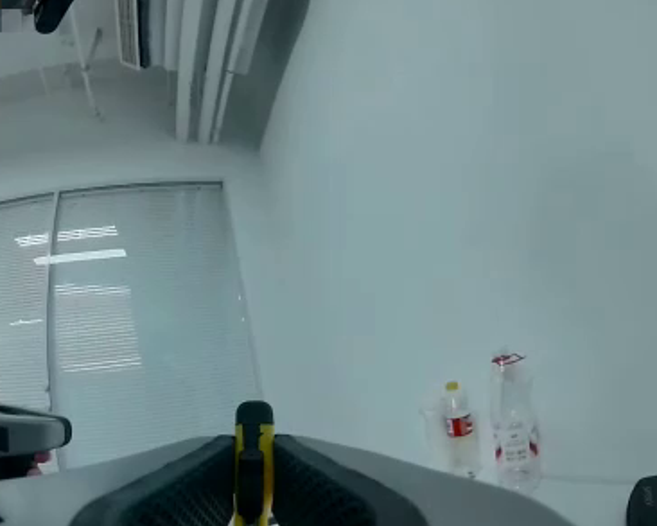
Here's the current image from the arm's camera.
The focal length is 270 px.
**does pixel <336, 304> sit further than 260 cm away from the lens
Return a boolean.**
false

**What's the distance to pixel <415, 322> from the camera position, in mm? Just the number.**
793

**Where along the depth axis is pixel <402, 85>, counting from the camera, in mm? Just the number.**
796

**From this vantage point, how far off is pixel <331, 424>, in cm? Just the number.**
114.7

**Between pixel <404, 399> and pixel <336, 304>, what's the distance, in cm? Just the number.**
48.1

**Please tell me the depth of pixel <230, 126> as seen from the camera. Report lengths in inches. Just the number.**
82.5

